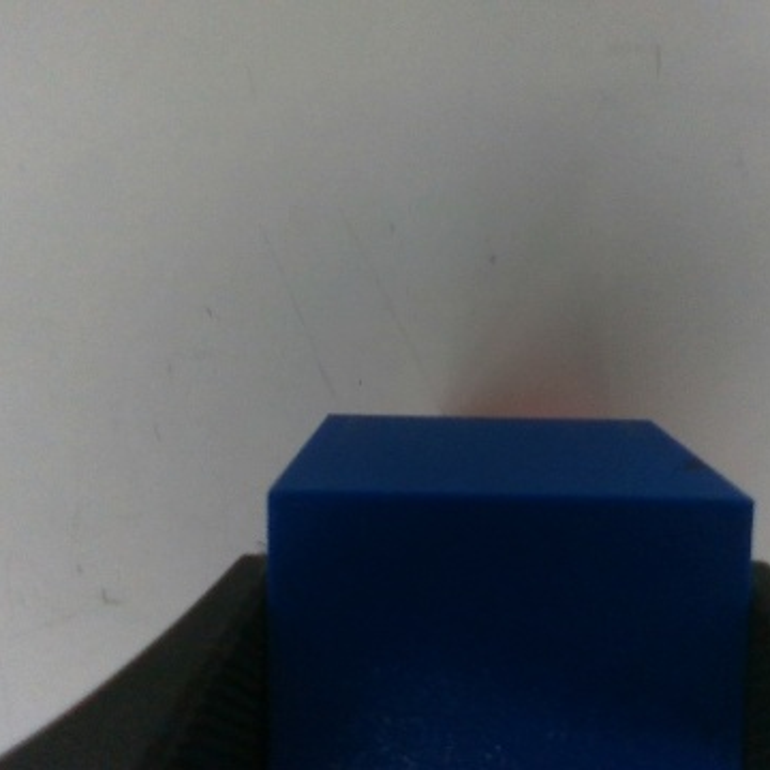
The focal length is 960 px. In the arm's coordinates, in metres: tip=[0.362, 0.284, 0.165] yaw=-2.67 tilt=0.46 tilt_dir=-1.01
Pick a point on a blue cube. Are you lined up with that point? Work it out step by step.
Blue cube: pixel (510, 561)
Spot straight below the gripper: (486, 650)
Gap right in the image ≈ 0.004 m
Gap up in the image ≈ 0.012 m
Image right, in the arm's axes = (cos(yaw), sin(yaw)) = (cos(-2.67), sin(-2.67)) = (-0.891, -0.454)
Image up, in the arm's axes = (-sin(yaw), cos(yaw)) = (0.454, -0.891)
Move = gap right · image right + gap up · image up = 0.004 · (-0.891, -0.454) + 0.012 · (0.454, -0.891) = (0.002, -0.013) m
Target = tip + move = (0.362, 0.284) + (0.002, -0.013) = (0.364, 0.271) m
Distance to move = √(0.002² + (-0.013)²) = 0.013 m
Lined up (within 0.02 m)? 0.013 < 0.02, so yes
